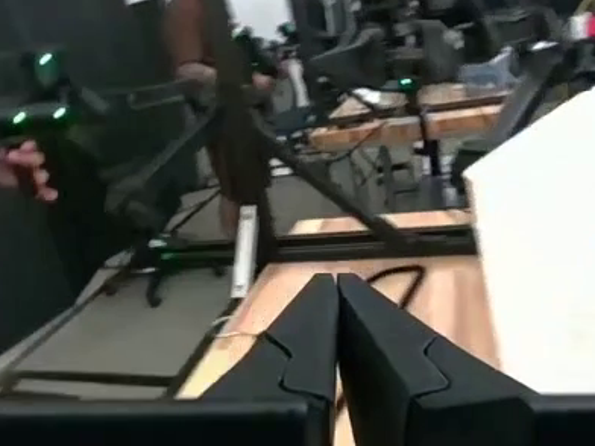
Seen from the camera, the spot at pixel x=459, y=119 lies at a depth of 65 inches.
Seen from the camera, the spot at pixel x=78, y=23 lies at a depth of 121 inches.
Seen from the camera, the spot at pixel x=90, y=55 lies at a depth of 124 inches.
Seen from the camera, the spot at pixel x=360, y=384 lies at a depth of 3 inches.
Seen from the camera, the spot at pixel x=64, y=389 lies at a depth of 86 inches.
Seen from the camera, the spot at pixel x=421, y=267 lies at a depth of 29 inches.
